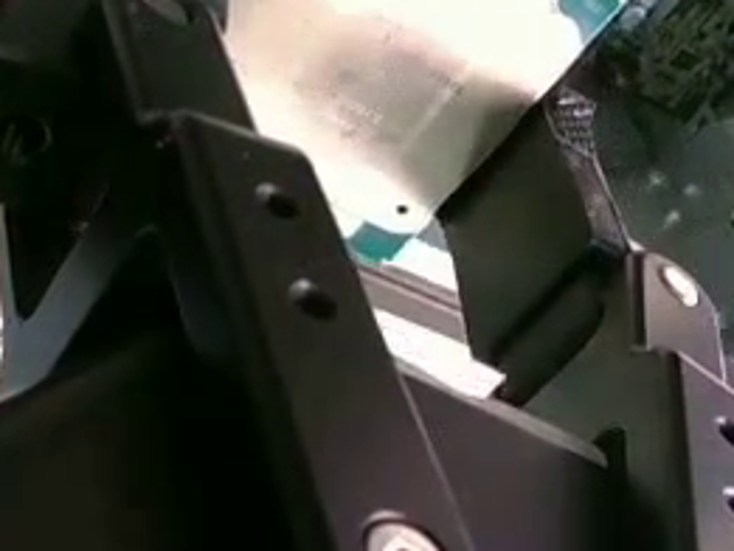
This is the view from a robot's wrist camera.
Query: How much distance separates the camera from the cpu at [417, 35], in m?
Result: 0.150
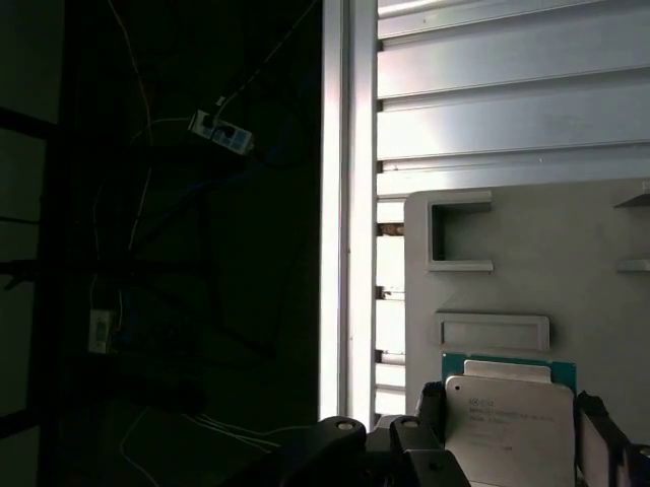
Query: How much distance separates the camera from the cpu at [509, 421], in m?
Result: 0.133
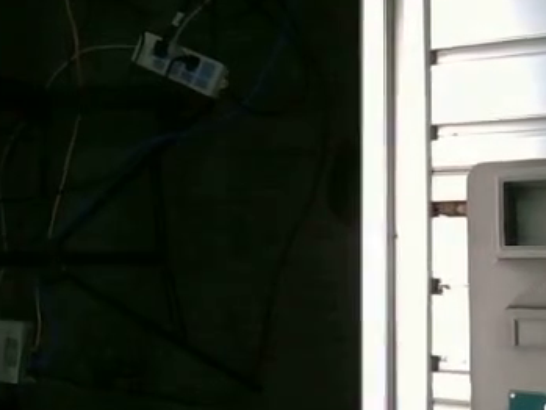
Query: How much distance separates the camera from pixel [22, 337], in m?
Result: 1.274
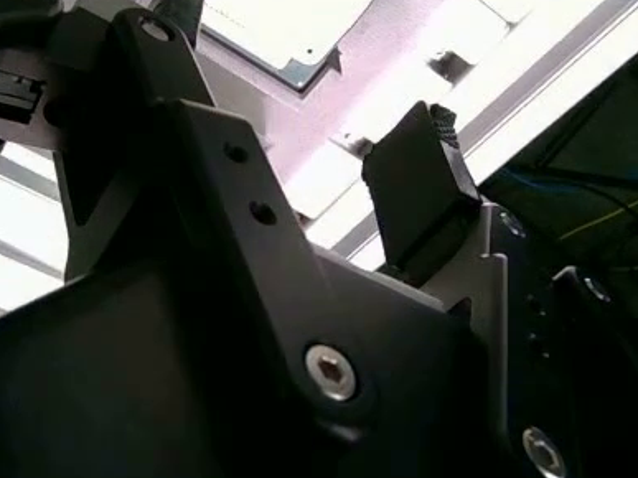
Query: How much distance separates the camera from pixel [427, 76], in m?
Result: 0.209
